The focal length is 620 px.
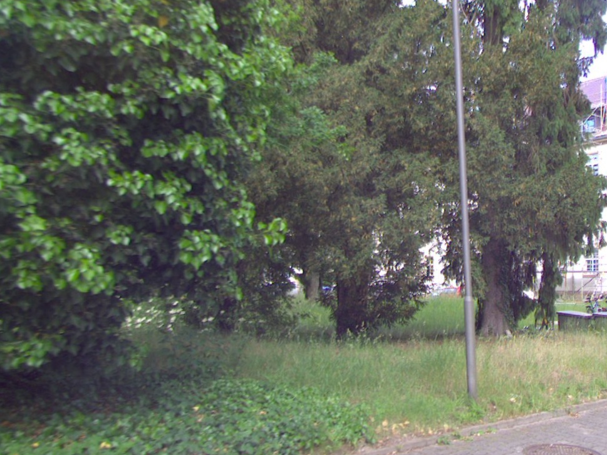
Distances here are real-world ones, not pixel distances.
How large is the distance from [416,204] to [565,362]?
3.27 metres

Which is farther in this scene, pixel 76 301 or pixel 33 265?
pixel 76 301

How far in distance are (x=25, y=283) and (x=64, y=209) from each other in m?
0.52

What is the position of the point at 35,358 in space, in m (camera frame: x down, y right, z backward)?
(0.85, -1.75, -4.41)

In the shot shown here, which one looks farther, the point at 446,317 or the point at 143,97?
the point at 446,317

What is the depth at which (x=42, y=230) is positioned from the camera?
4.21 metres

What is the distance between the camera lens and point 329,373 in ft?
24.2

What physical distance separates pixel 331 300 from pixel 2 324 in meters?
9.81

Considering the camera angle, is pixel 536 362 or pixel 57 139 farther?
pixel 536 362

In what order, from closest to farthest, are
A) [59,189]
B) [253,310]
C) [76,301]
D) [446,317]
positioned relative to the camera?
[59,189] → [76,301] → [253,310] → [446,317]

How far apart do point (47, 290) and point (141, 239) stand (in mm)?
684

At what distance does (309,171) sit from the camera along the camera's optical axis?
9781 millimetres

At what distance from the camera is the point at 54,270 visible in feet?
14.1

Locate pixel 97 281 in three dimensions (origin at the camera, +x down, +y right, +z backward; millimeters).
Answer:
(345, -1307, -4285)

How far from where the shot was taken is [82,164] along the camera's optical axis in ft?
13.5

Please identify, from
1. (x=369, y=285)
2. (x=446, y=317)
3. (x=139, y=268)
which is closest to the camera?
(x=139, y=268)

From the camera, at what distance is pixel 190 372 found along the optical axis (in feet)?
24.4

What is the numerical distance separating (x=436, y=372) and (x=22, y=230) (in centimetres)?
496

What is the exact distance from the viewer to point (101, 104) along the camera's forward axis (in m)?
3.98

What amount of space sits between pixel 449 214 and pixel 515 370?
3.83 metres

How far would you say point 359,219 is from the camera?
9.95 m

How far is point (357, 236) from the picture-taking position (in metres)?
11.1

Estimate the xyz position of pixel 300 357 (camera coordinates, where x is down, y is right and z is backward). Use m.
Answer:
(1.61, -0.02, -7.99)
